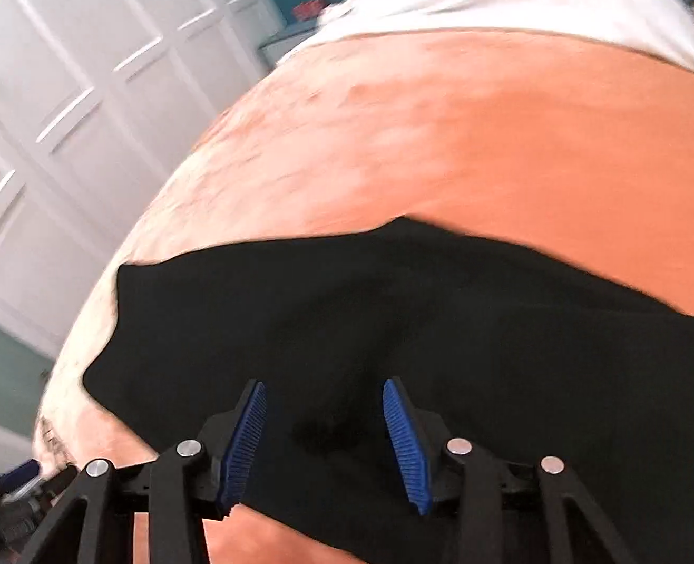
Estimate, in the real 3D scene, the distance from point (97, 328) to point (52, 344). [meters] They're about 0.725 meters apart.
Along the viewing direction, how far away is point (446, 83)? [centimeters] About 42.3 centimeters.
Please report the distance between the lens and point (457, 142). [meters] The camera is 0.325 meters from point (457, 142).
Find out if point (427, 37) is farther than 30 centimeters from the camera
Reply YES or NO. YES
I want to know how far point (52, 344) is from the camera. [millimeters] The camera is 710 millimeters from point (52, 344).
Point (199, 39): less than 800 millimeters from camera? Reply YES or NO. NO
